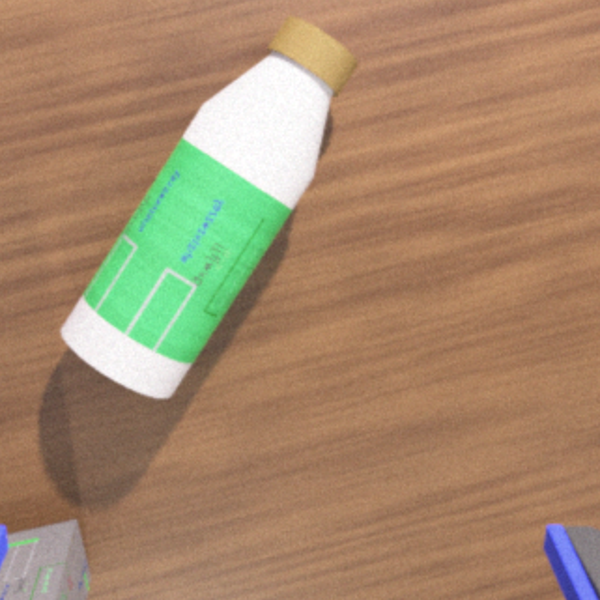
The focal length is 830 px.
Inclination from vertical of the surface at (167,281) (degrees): 84
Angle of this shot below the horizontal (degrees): 76
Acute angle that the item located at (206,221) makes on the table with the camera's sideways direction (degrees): 56
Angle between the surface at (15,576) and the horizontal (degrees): 90
